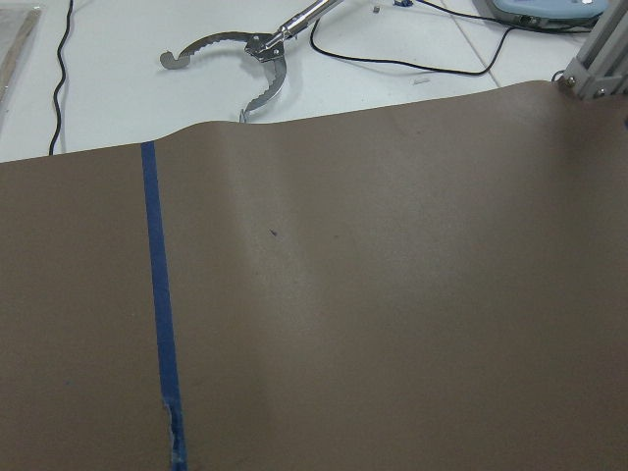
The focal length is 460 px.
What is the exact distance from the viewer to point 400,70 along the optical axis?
1.910ft

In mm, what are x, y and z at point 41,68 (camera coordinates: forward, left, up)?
(549, 329, 205)

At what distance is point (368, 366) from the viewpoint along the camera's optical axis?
0.274 meters

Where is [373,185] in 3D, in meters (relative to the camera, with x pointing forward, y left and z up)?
(0.346, -0.045, 0.040)

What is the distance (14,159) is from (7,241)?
0.712 feet

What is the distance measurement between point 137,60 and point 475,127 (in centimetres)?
41.8

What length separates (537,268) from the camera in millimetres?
315

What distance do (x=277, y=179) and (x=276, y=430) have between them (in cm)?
17.7

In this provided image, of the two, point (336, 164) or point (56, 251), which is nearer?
point (56, 251)

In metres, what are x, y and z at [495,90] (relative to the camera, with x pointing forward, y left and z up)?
(0.406, -0.161, 0.131)

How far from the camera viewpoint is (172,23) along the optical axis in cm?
60.5

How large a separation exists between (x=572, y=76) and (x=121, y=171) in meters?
0.388

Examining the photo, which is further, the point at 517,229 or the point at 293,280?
the point at 517,229

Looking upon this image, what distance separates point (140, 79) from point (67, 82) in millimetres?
85

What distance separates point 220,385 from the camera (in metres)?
0.264

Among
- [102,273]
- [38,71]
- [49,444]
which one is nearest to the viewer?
[49,444]

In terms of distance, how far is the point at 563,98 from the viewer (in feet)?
1.331

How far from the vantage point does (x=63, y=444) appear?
0.244m

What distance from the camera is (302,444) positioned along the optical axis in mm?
250

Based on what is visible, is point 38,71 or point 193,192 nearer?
point 193,192

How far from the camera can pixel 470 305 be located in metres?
0.298

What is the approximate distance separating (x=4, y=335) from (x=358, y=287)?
0.219m

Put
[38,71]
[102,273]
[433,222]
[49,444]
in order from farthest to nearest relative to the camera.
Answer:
[38,71] → [433,222] → [102,273] → [49,444]
